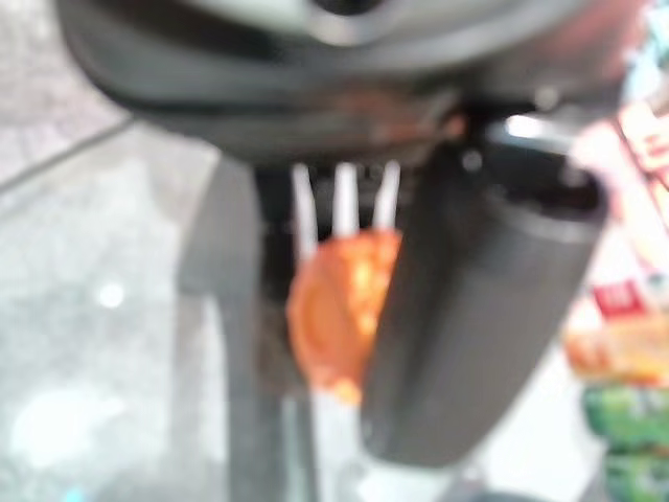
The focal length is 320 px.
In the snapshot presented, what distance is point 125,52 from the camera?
0.129 ft

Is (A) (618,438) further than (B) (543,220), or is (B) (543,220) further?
(A) (618,438)

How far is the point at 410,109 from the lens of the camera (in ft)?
0.16

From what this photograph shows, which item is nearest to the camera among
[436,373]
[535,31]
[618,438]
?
[535,31]

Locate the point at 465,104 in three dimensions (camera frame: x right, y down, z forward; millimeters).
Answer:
(18, -24, 49)

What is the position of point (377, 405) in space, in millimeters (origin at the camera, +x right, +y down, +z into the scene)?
(7, 34, 76)

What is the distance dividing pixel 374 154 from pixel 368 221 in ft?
0.27

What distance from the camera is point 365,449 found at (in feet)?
0.28

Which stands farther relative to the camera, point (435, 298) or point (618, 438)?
point (618, 438)

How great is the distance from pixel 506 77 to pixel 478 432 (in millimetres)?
68

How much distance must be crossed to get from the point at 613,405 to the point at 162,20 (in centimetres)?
45.0

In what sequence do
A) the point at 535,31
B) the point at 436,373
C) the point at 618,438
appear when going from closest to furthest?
the point at 535,31, the point at 436,373, the point at 618,438

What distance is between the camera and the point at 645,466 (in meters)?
0.30

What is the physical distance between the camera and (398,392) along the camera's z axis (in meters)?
0.07

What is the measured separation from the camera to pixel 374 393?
7.6 centimetres

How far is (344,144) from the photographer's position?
2.54 inches

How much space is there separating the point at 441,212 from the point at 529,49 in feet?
0.08

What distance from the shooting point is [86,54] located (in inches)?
1.67

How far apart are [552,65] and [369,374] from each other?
69 millimetres

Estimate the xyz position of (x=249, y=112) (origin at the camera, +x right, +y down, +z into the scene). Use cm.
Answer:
(-1.5, -2.3, 4.8)

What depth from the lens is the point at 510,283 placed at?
1.87 inches

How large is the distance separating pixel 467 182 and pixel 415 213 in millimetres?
13

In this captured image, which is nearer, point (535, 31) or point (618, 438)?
point (535, 31)
